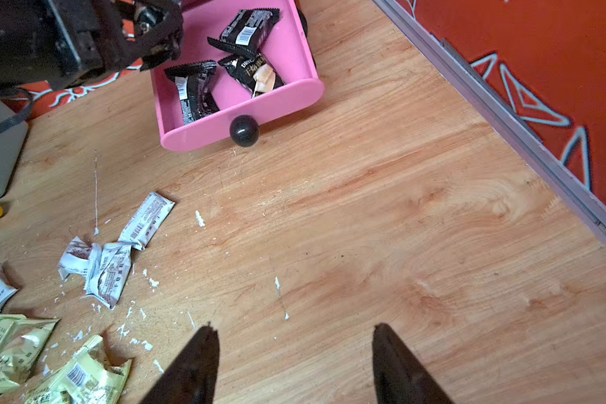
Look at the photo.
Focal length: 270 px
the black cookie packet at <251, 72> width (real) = 3.6 cm
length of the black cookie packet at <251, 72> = 5.5 cm
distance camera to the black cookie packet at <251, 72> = 28.2 cm
